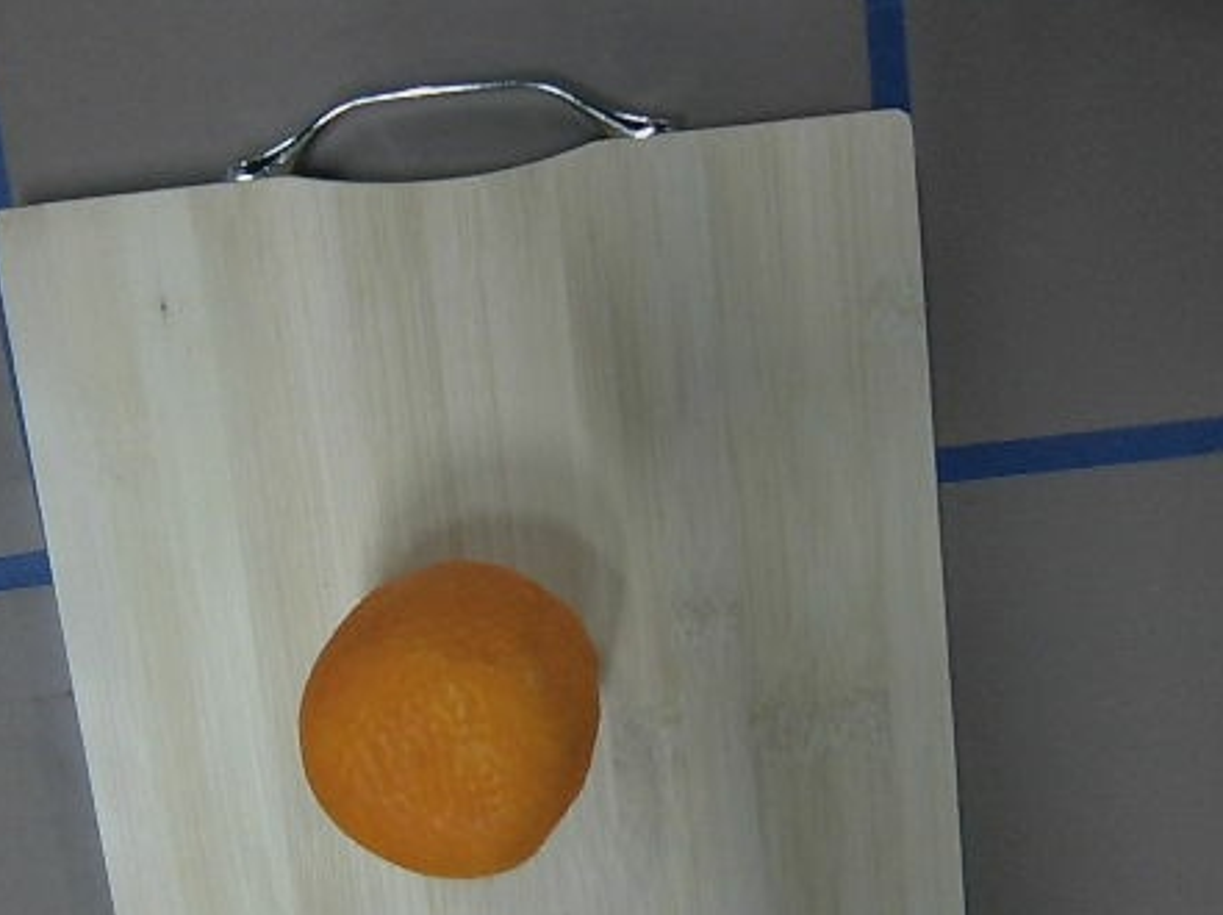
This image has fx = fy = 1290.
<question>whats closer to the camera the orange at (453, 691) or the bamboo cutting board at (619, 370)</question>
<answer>the orange</answer>
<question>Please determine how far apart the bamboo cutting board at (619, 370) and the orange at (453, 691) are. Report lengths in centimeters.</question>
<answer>10 centimeters</answer>
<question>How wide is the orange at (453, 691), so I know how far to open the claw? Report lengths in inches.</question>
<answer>3 inches</answer>
